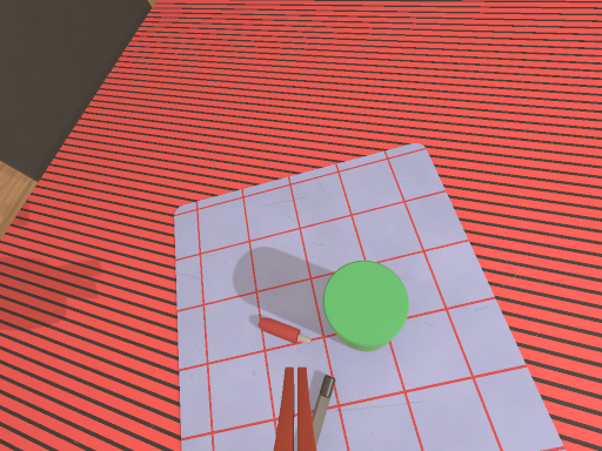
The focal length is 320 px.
1. What distance separates the point at <474, 156> from the camera (inches)? Round it. Leave out the unit.
12
2. Need depth of the cylinder seen at <366, 304> from the camera. Report lengths in inches. Round it. Leave out the unit.
8
3. distance from camera to the plug seen at <282, 330> (inches)? Round it. Leave out the unit.
10
4. What's the depth to the point at <125, 437> (inches)? Round it. Leave out the unit.
10
